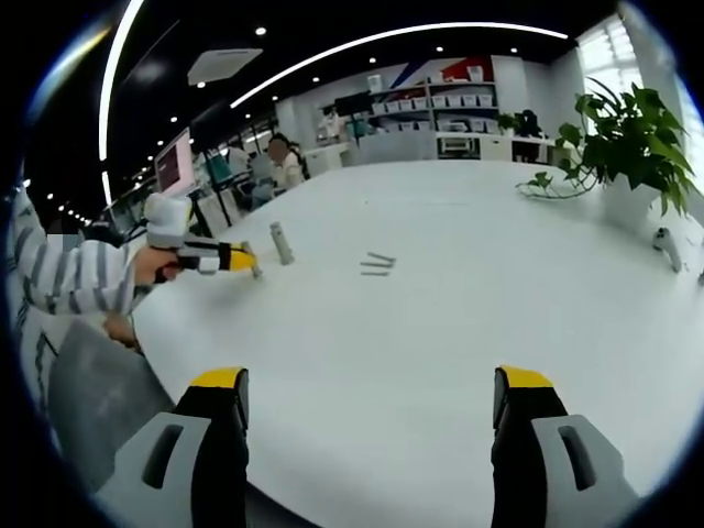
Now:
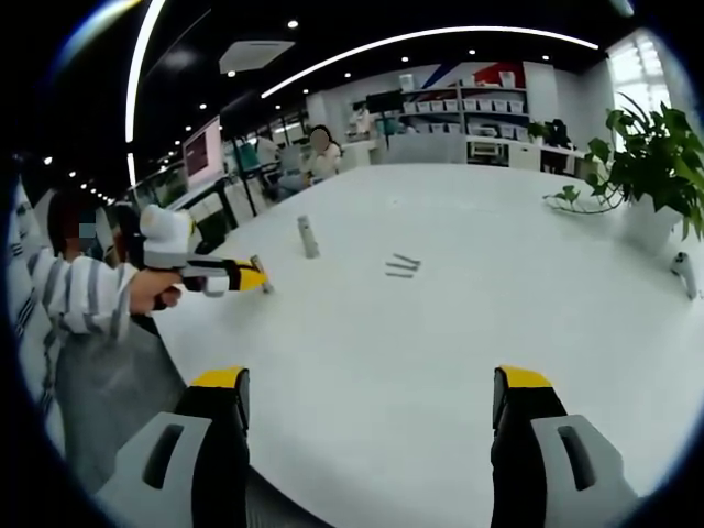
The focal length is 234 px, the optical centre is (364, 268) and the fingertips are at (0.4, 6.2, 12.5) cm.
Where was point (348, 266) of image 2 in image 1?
[323, 269]
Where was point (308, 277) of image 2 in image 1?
[285, 283]
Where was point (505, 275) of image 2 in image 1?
[483, 265]
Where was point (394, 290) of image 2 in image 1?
[371, 290]
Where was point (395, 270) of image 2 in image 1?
[370, 269]
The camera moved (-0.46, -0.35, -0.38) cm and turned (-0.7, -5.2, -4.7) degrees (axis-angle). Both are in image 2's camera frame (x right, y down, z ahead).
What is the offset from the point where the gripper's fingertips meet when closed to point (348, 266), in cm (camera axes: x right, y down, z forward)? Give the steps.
In image 1: (323, 269)
Lens distortion: small
With the camera's turn undone = (323, 269) rotated by (0.7, 5.2, 4.7) degrees = (345, 264)
Shift in x = 345 − 348 = -3 px, too small to triangulate
Estimated depth ≈ 36.8 cm
Right of the camera = (x − centre x) × depth / focal length = (348 − 364) × 36.8 / 234 = -2.5 cm
Down from the camera = (y − centre y) × depth / focal length = (266 − 268) × 36.8 / 234 = -0.3 cm
From the fingertips = (right, down, depth) − fingertips = (-2.5, -0.3, 36.8) − (0.4, 6.2, 12.5) = (-2.9, -6.5, 24.3) cm
Between the fingers? no
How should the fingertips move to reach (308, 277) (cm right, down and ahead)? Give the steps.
In image 1: (285, 283)
Lens distortion: small
With the camera's turn undone = (285, 283) rotated by (0.7, 5.2, 4.7) degrees = (307, 274)
Shift in y = 274 − 277 = -3 px, too small to triangulate
Estimated depth ≈ 36.3 cm
Right of the camera ≈ -8.8 cm
Down from the camera ≈ 1.5 cm
From the fingertips = (right, down, depth) − fingertips = (-8.8, 1.5, 36.3) − (0.4, 6.2, 12.5) = (-9.2, -4.7, 23.8) cm
Between the fingers? no
